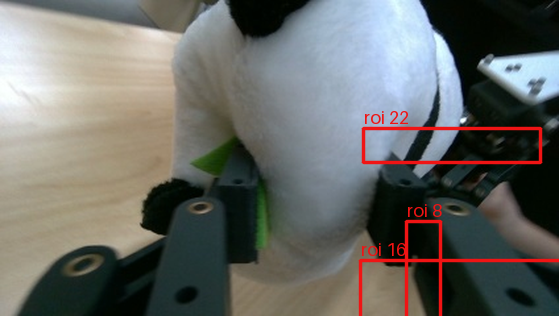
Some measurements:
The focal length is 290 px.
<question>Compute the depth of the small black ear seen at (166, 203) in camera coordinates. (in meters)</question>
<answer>0.117</answer>
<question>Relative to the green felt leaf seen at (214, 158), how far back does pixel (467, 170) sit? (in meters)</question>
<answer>0.108</answer>
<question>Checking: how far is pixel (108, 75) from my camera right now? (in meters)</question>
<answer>0.308</answer>
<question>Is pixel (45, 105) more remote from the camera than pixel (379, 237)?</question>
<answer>Yes</answer>
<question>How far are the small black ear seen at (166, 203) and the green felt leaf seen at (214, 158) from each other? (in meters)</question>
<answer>0.027</answer>
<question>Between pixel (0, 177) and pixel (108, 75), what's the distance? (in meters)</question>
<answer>0.162</answer>
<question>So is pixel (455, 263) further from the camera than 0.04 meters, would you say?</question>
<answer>Yes</answer>
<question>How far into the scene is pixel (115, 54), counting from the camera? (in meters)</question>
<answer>0.341</answer>
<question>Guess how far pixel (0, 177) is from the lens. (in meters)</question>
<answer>0.183</answer>
